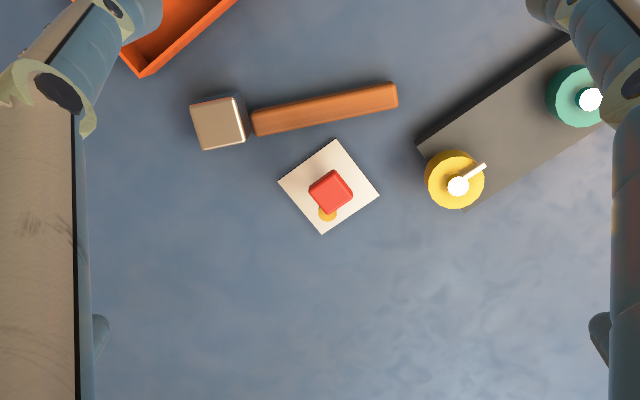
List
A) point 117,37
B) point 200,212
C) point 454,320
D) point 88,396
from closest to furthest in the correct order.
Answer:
point 88,396, point 117,37, point 200,212, point 454,320

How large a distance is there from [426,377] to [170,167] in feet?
1.185

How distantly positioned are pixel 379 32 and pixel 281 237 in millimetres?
216

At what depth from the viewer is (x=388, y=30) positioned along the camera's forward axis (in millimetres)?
418

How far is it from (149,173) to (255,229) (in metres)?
0.116

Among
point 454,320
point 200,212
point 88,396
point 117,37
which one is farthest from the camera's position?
point 454,320

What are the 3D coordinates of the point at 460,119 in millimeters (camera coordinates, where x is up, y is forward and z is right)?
(69, 421, 121)

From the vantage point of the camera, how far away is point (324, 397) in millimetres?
568

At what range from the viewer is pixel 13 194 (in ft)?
0.180

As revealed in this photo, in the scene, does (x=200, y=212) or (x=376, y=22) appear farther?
(x=200, y=212)

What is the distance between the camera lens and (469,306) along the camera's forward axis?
1.694 ft

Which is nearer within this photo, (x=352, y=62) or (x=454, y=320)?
(x=352, y=62)

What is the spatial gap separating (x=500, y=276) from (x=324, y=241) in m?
0.185

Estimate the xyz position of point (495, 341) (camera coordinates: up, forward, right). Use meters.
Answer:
(-0.154, 0.532, 0.191)

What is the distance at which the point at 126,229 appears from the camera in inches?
19.54

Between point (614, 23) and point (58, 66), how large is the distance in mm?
93

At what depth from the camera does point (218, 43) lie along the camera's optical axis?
0.427 m

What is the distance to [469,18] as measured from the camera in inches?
16.25

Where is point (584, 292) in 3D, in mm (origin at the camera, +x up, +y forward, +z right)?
(-96, 506, 274)

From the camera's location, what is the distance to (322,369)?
55.3 cm

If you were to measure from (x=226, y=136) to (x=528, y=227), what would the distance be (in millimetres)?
303

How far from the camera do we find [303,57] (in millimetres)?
429

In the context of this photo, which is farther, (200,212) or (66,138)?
(200,212)
